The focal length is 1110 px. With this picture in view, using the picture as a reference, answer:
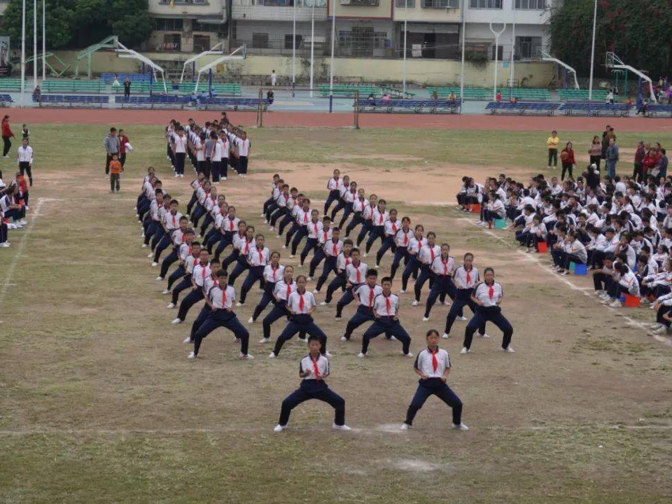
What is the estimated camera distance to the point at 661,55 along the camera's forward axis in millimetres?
79368

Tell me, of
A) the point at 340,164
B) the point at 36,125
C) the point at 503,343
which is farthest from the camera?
the point at 36,125

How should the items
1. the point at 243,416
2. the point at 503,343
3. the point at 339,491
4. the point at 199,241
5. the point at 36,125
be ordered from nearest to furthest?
the point at 339,491 < the point at 243,416 < the point at 503,343 < the point at 199,241 < the point at 36,125

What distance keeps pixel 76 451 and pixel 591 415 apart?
746cm

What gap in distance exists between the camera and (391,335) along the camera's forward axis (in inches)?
803

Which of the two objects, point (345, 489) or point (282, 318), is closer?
point (345, 489)

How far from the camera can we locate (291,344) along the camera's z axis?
20.0 metres

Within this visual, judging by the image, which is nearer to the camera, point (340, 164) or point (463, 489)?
point (463, 489)

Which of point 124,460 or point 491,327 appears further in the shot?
point 491,327

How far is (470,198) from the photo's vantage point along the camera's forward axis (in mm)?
34302

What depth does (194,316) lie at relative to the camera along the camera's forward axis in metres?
21.8

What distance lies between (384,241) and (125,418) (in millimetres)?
11636

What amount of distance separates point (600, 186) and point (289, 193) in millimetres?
9761

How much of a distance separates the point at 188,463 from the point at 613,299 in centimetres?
1239

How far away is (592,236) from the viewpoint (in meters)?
26.4

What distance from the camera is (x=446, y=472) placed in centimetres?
1426

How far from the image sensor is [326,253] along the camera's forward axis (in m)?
23.5

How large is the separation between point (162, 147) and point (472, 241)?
21.2 meters

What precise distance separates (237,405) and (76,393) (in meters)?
2.51

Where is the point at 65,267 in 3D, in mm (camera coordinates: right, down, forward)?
(-6281, 366, 25797)

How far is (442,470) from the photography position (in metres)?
14.4

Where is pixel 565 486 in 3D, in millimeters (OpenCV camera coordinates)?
(2873, 2925, 13913)

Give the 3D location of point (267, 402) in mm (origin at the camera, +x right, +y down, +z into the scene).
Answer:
(-1031, 2269, 16808)
